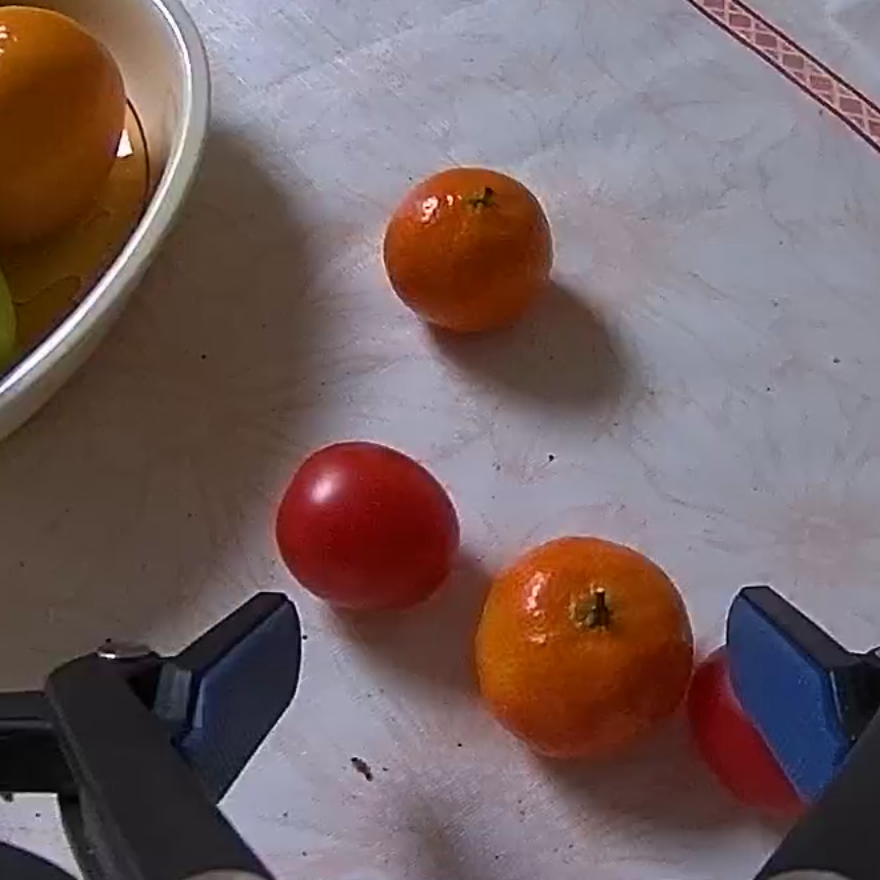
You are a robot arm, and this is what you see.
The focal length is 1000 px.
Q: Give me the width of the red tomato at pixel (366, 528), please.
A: I'd estimate 0.033 meters.
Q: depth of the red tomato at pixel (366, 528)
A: Roughly 0.172 meters.
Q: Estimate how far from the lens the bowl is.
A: 0.243 meters or so.
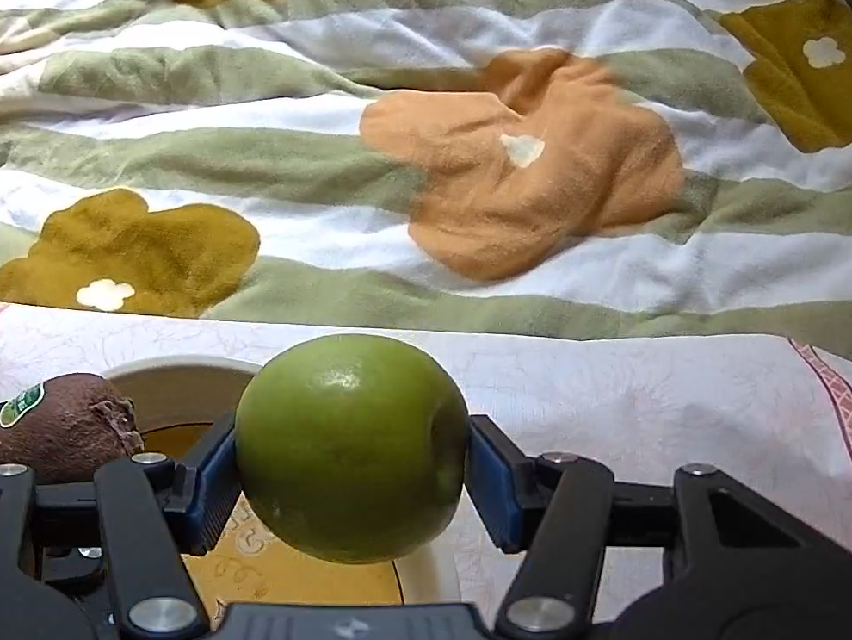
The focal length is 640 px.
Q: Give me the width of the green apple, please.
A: I'd estimate 0.044 meters.
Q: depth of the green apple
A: Roughly 0.111 meters.
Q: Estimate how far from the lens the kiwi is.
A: 0.161 meters or so.
